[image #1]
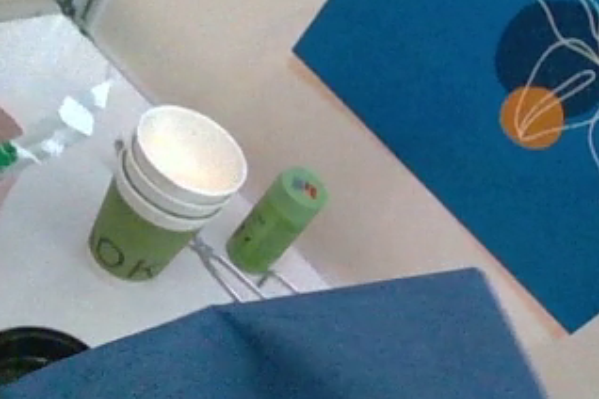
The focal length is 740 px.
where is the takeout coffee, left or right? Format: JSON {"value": "left"}
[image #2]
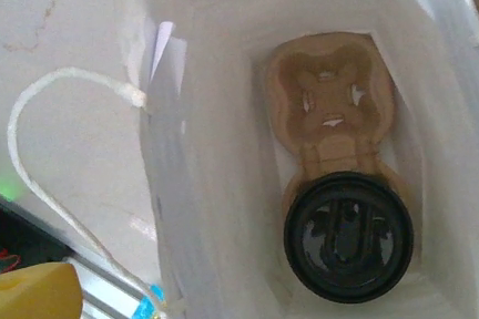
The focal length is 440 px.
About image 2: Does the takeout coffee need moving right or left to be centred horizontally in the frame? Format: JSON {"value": "left"}
